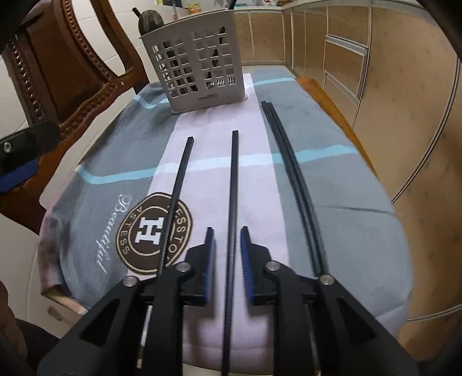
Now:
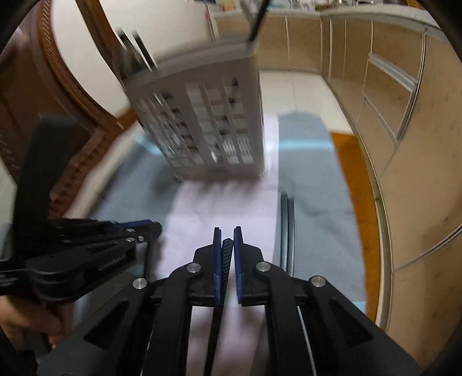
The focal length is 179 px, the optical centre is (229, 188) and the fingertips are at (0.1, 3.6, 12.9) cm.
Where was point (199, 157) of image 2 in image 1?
[195, 87]
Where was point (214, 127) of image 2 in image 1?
[209, 61]
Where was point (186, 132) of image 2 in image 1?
[187, 66]
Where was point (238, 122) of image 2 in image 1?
[226, 57]
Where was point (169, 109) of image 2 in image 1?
[176, 49]
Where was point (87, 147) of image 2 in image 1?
[97, 95]
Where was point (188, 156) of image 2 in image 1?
[186, 85]
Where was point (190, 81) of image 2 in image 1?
[193, 30]
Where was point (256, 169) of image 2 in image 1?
[239, 90]
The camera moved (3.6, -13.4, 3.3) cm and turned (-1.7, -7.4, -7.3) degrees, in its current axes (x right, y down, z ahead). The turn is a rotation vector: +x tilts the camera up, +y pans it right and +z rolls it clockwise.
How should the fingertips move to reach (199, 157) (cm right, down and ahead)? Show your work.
Same point in image 1: (195, 87)
Lens distortion: too large to triangulate
Estimated depth ≈ 21.7 cm
Right of the camera = (x − centre x) × depth / focal length = (199 − 229) × 21.7 / 179 = -3.6 cm
Down from the camera = (y − centre y) × depth / focal length = (157 − 188) × 21.7 / 179 = -3.8 cm
From the fingertips = (right, down, depth) − fingertips = (-3.6, -3.8, 21.7) − (0.1, 3.6, 12.9) = (-3.7, -7.4, 8.8) cm
Between the fingers? no
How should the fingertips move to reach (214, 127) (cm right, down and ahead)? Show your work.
Same point in image 1: (209, 61)
Lens distortion: too large to triangulate
Estimated depth ≈ 17.7 cm
Right of the camera ≈ -1.5 cm
Down from the camera ≈ -6.3 cm
From the fingertips = (right, down, depth) − fingertips = (-1.5, -6.3, 17.7) − (0.1, 3.6, 12.9) = (-1.6, -9.9, 4.8) cm
Between the fingers? no
